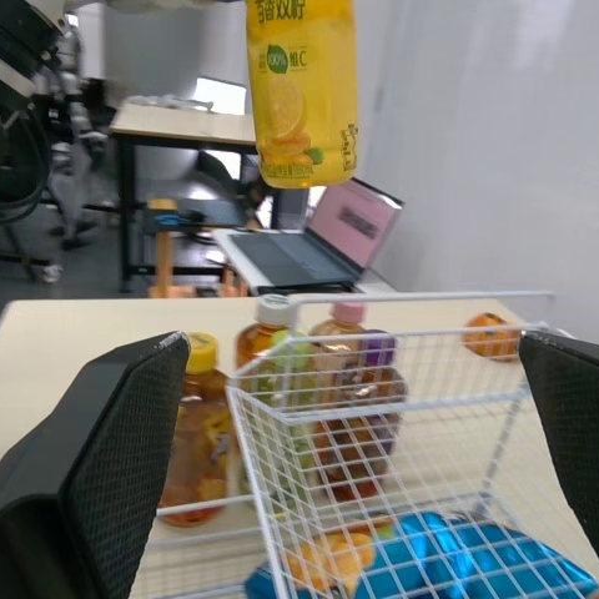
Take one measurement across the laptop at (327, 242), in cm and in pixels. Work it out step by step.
Actual size ≈ 35.8 cm
Edges: (265, 274), (402, 205)
Size in pixels = √((402 - 265)² + (274 - 205)²) = 153 px
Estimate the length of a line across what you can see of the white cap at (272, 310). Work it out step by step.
Actual size ≈ 2.9 cm
Edges: (257, 310), (292, 310)
Size in pixels = 292 - 257 = 35 px
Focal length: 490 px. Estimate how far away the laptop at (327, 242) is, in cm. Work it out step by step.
Depth = focal length × actual size / size in pixels = 490 × 35.8 / 153 = 114.7 cm
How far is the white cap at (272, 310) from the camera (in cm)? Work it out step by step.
Depth = focal length × actual size / size in pixels = 490 × 2.9 / 35 = 40.6 cm
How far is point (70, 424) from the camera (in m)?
0.063
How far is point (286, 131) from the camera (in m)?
0.250
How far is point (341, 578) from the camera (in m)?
0.255
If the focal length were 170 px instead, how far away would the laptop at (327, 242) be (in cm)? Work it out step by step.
Depth = focal length × actual size / size in pixels = 170 × 35.8 / 153 = 39.8 cm
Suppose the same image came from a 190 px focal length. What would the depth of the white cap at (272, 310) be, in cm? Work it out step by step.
Depth = focal length × actual size / size in pixels = 190 × 2.9 / 35 = 15.7 cm
